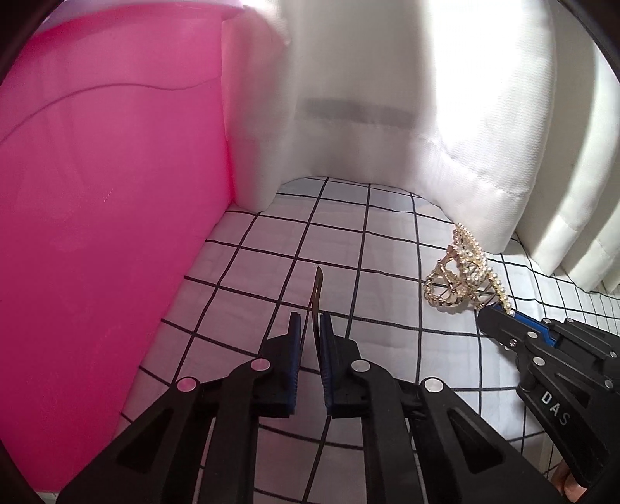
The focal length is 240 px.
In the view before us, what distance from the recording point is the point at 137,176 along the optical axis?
9.0cm

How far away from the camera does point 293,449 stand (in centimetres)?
9.3

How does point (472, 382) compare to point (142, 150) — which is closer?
point (142, 150)

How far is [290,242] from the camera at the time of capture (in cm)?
18.5

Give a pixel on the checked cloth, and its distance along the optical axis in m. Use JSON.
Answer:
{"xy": [372, 240], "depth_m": 0.185}

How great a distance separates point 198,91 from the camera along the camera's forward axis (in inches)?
4.28

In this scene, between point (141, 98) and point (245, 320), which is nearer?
point (141, 98)

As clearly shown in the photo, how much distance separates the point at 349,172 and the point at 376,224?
7.8cm

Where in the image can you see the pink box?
(101, 217)

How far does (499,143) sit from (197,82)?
0.202m

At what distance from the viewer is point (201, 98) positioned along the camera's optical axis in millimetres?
115

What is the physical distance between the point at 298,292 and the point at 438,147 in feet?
0.559

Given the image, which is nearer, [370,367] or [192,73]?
[370,367]

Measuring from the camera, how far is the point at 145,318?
119 millimetres

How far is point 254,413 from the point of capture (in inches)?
2.25

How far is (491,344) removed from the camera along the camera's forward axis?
0.122 meters

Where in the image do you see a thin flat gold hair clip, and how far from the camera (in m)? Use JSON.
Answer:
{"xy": [317, 295], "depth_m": 0.147}

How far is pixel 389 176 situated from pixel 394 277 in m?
0.125

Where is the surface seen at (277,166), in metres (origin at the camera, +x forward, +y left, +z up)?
(0.193, 0.028, 0.081)

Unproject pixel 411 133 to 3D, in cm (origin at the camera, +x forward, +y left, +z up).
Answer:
(19.0, -9.8, 12.2)
